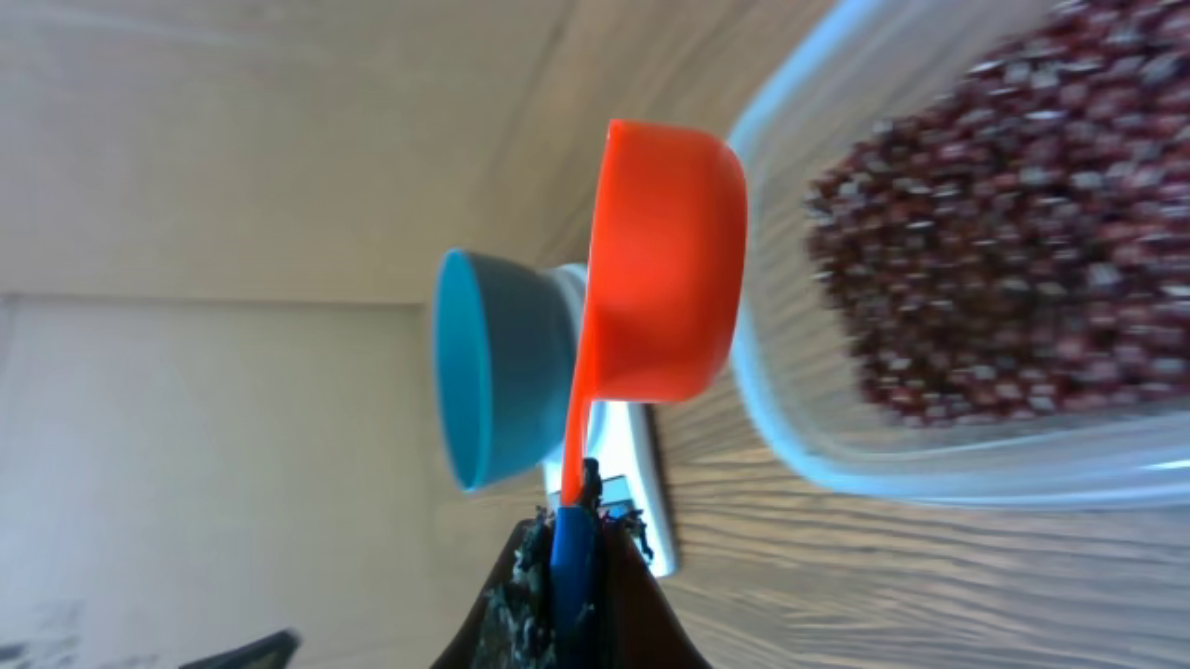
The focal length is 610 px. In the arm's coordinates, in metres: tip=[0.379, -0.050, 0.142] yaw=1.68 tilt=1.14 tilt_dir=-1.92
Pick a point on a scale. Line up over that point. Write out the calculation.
Scale: pixel (618, 437)
Going straight down, the gripper lands at: (1085, 459)
Offset right in the image: about -0.246 m
Offset up in the image: about -0.036 m, ignoring height (the point only appears above the landing spot because of the viewpoint)
Image right, in the arm's axes = (cos(yaw), sin(yaw)) = (cos(1.68), sin(1.68)) = (-0.109, 0.994)
Image up, in the arm's axes = (-sin(yaw), cos(yaw)) = (-0.994, -0.109)
Move = offset right * image right + offset up * image up = -0.246 * (-0.109, 0.994) + (-0.036) * (-0.994, -0.109) = (0.063, -0.241) m
Goal = tip + move = (0.379, -0.050) + (0.063, -0.241) = (0.442, -0.291) m
Distance to move = sqrt(0.063^2 + (-0.241)^2) = 0.249 m
Lined up already (within 0.02 m)? 0.249 >= 0.02, so no
